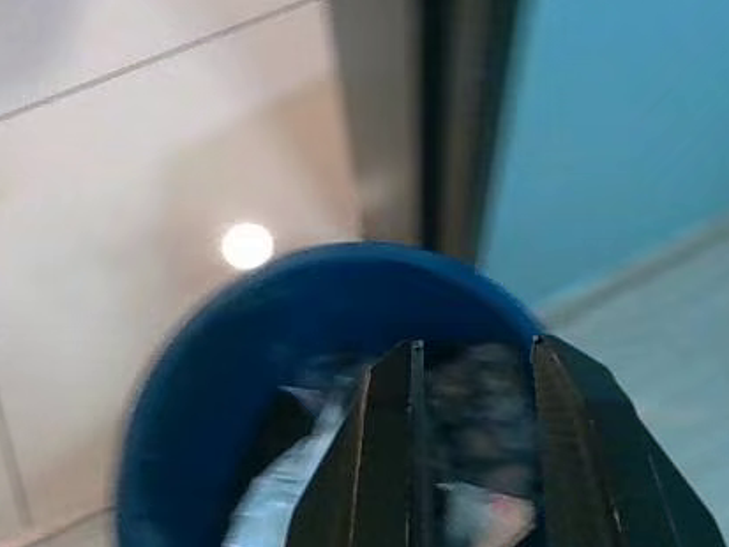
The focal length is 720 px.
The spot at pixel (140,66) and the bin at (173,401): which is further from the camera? The spot at pixel (140,66).
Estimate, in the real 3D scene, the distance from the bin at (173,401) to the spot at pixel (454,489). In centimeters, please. 20.0 cm.
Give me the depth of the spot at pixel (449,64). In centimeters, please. 36.0 cm.
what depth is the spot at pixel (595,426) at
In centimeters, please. 8.1 cm.
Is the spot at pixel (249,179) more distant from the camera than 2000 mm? No.
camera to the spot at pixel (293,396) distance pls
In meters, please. 0.600 m.
